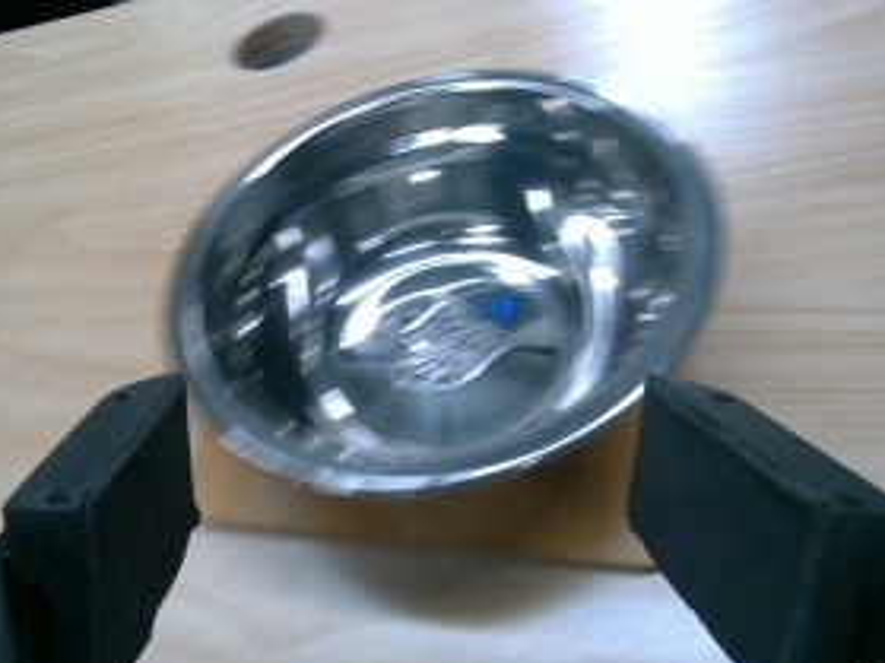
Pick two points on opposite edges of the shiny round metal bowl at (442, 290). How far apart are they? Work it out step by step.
Actual size ≈ 13.4 cm
Opposite edges: (178, 326), (716, 236)
Size in pixels = √((716 - 178)² + (326 - 236)²) = 545 px
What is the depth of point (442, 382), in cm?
19.7
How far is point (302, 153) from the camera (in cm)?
20.5
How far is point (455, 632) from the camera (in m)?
0.165
